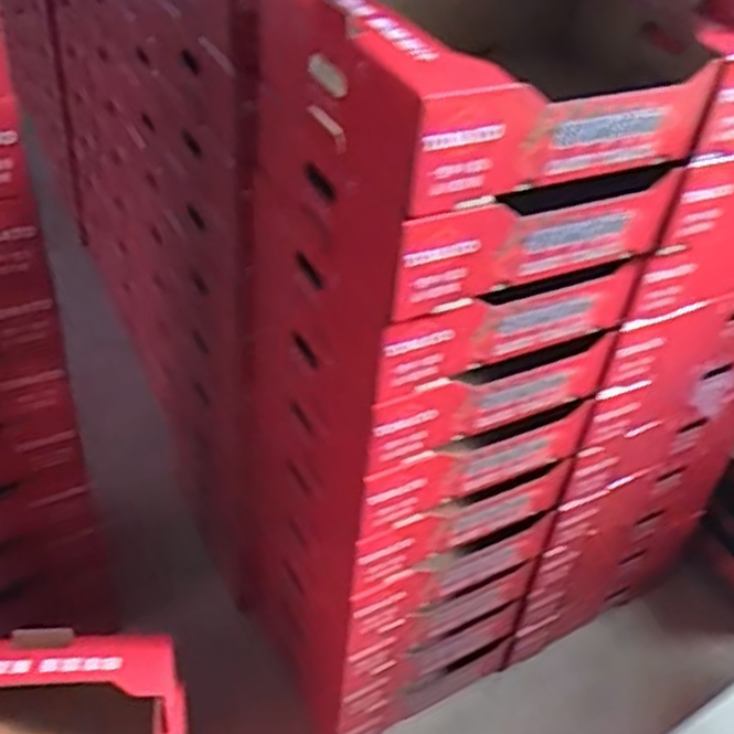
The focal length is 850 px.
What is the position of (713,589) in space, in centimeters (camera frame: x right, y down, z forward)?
(60.2, 38.7, 146.4)

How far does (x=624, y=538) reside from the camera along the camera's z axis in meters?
1.323

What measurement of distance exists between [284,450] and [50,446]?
283 mm

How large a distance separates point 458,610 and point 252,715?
1.219 ft

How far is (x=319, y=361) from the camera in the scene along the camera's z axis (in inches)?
36.36

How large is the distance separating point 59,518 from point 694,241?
864mm

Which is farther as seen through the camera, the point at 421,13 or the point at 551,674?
the point at 551,674

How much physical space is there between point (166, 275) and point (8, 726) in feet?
2.619

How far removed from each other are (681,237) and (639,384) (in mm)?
220

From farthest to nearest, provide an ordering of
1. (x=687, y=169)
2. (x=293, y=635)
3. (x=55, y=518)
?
1. (x=293, y=635)
2. (x=55, y=518)
3. (x=687, y=169)

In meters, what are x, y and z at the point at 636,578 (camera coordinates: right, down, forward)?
(0.469, 0.369, 1.472)

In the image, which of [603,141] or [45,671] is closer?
[603,141]

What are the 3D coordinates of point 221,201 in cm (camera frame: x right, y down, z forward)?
(-18.1, -20.6, 106.2)

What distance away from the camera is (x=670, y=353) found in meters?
1.023

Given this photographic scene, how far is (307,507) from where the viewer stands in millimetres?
1116

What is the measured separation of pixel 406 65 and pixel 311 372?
392 mm

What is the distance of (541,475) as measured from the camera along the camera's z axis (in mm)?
1060

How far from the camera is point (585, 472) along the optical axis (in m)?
1.096

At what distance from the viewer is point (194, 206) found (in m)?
1.121

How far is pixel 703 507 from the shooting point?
1.422 meters

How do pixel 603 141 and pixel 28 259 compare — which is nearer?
pixel 603 141

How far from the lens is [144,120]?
1351 mm

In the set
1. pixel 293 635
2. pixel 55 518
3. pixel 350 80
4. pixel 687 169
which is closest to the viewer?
pixel 350 80
